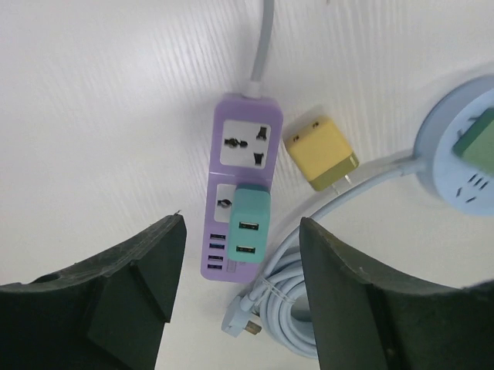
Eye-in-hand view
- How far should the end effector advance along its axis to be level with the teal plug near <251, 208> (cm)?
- Around 3.2 centimetres
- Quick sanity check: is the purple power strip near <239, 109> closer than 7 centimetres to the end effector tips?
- No
